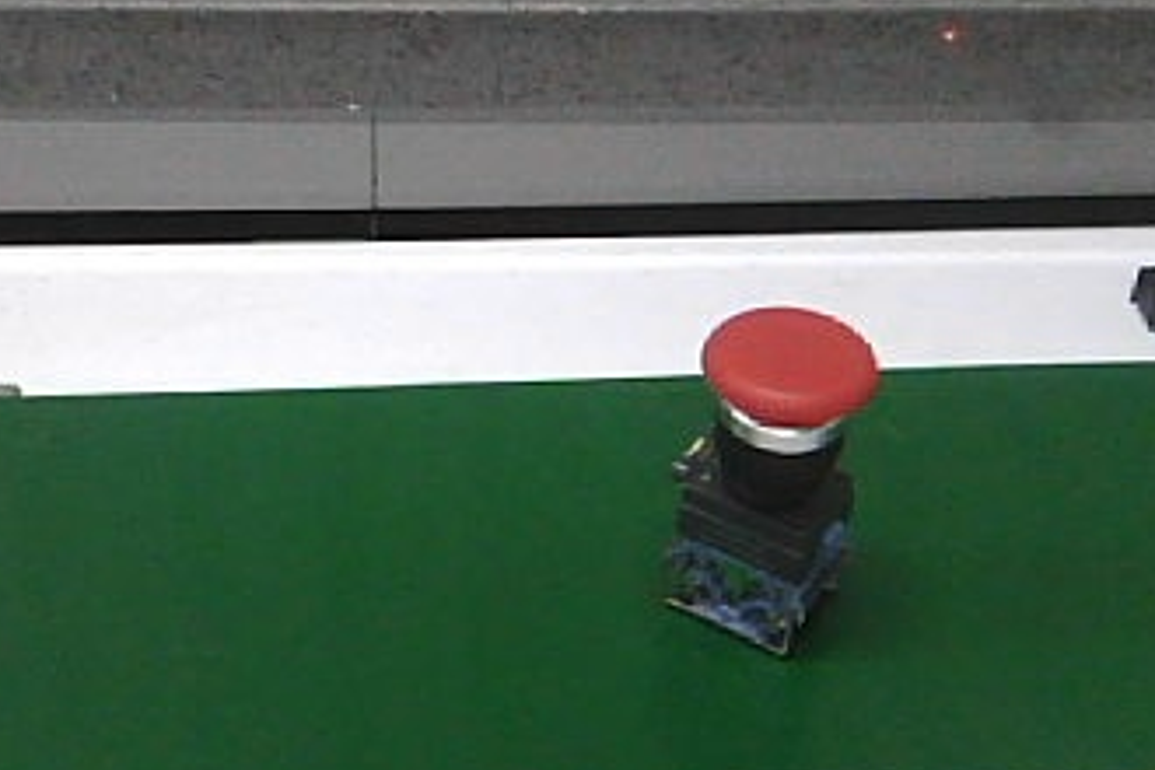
Input: depth of the red button at [778, 365]
(in centimetres) Return JSON.
Output: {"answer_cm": 36.9}
Input: With the gripper opened to 2 centimeters, will the red button at [778, 365] fit between the fingers? Return JSON.
Output: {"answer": false}
